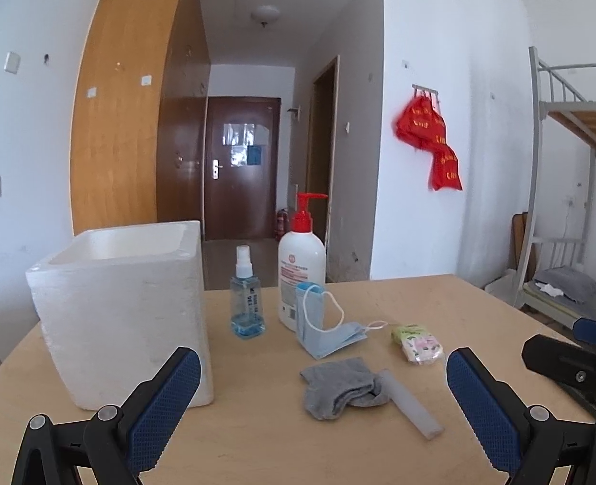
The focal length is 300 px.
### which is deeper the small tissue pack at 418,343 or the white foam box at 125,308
The small tissue pack is deeper.

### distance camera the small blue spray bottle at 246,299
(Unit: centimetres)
About 39.0 cm.

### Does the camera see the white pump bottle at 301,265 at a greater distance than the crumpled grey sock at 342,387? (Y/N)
Y

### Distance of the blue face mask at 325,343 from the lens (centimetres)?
37.2 cm or so.

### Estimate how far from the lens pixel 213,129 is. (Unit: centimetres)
Roughly 375.5 cm.

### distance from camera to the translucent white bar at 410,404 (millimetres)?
Roughly 255 mm.

